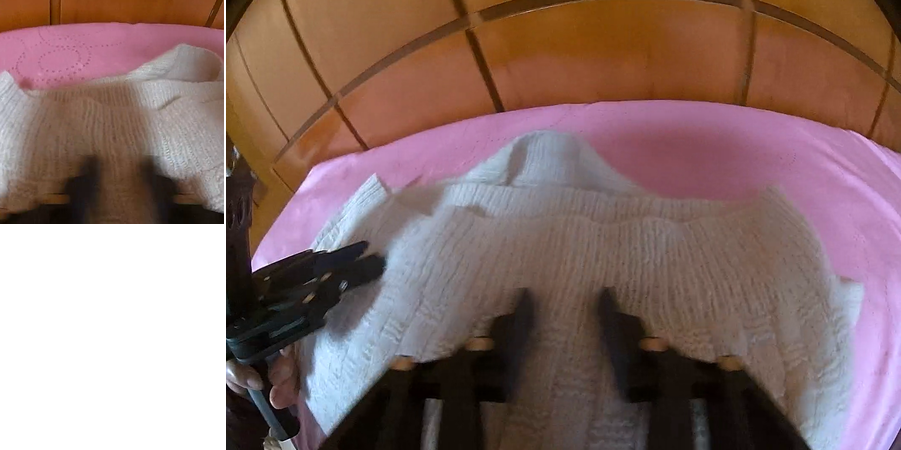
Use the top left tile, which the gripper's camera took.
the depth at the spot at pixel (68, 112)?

162 mm

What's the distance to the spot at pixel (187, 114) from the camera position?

167 mm

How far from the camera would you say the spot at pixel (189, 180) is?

123 mm

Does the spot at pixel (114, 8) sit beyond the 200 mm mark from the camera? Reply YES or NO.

YES

